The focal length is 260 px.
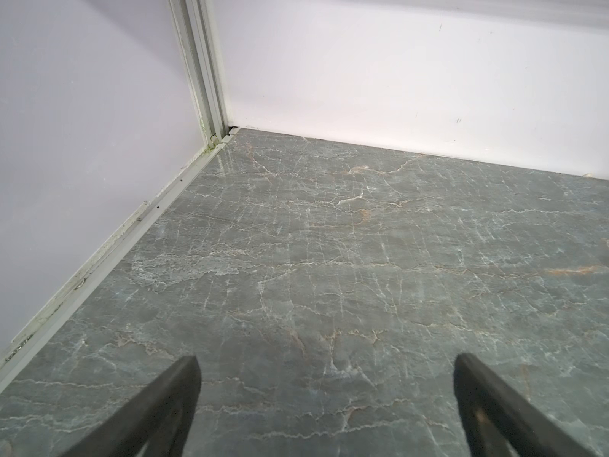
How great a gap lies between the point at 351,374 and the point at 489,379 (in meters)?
0.121

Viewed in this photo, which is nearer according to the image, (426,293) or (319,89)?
(426,293)

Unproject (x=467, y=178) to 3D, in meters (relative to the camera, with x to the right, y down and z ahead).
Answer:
(0.224, -0.064, 0.338)

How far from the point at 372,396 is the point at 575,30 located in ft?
1.483

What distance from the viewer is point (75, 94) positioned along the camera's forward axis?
0.851 feet

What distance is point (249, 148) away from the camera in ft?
1.274

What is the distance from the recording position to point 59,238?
26.7cm

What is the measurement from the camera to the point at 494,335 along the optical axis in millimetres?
196

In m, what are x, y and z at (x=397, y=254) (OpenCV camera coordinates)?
(0.094, 0.024, 0.252)

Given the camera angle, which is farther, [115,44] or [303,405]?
[115,44]

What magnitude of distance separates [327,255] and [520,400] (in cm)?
19.0

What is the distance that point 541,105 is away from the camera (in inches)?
13.31

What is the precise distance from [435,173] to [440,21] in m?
0.178

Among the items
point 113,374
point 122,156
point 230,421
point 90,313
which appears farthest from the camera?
point 122,156

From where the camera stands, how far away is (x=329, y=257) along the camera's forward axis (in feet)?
0.819

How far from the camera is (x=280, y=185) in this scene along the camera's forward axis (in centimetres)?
32.8

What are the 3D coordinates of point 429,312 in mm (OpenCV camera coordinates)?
(105, 66, 210)

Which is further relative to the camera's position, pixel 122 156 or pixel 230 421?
pixel 122 156

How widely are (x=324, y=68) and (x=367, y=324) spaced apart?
13.43 inches

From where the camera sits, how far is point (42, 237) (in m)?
0.252

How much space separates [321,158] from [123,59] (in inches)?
9.86

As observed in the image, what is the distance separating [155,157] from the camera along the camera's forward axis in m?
0.361

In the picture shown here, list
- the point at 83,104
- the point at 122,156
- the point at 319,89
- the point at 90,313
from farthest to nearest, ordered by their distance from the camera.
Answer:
1. the point at 319,89
2. the point at 122,156
3. the point at 83,104
4. the point at 90,313
